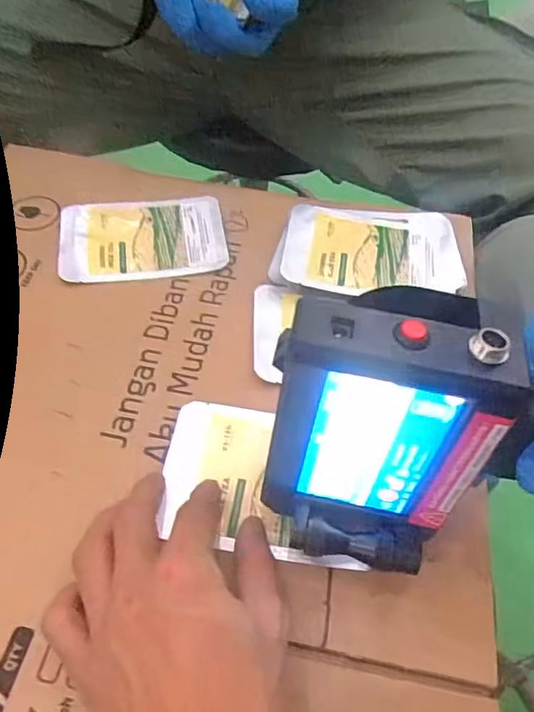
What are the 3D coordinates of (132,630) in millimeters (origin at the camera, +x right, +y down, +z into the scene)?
(-54, 111, 224)

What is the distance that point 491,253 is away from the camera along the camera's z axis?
0.446 m

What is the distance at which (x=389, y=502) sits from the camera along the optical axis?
0.275 m

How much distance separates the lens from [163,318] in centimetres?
40.5

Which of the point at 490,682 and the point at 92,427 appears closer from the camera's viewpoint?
the point at 490,682

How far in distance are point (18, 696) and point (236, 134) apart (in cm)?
61.8

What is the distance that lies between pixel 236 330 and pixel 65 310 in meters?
0.125

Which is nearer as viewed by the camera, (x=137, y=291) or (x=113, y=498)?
(x=113, y=498)

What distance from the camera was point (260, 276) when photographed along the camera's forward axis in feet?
1.411

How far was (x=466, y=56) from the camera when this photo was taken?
515mm

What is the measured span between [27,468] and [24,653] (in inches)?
3.93

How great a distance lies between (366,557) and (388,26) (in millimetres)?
525

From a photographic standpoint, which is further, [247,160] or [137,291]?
[247,160]

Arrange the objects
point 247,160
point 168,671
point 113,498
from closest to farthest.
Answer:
point 168,671 → point 113,498 → point 247,160

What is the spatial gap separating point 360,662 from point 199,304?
255mm

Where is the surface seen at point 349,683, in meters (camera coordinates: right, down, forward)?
(0.040, 0.159, 0.270)

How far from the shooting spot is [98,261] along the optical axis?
431mm

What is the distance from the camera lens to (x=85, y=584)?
0.254 metres

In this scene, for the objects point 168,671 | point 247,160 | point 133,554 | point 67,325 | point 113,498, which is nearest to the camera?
point 168,671

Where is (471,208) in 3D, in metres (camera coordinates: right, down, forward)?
(0.192, -0.138, 0.522)

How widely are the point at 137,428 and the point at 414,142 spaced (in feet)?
1.294

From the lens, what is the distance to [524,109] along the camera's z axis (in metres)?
0.485

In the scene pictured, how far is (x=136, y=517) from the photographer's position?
278 mm
